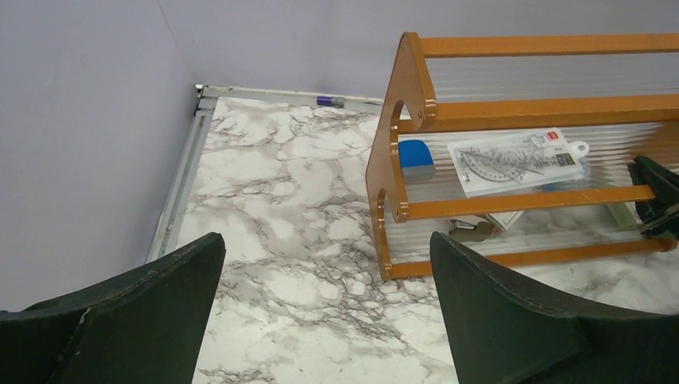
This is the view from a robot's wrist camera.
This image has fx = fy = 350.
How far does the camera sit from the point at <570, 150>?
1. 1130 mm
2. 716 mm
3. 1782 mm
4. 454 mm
4.

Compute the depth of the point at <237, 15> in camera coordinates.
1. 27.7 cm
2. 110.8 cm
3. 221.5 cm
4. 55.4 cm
4.

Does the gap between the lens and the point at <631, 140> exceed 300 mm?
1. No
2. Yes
2.

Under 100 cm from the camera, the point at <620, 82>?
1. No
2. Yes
2.

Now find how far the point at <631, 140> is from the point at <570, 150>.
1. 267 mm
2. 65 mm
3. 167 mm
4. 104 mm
4.

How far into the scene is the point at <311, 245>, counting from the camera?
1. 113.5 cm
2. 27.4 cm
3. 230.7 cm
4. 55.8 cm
4.

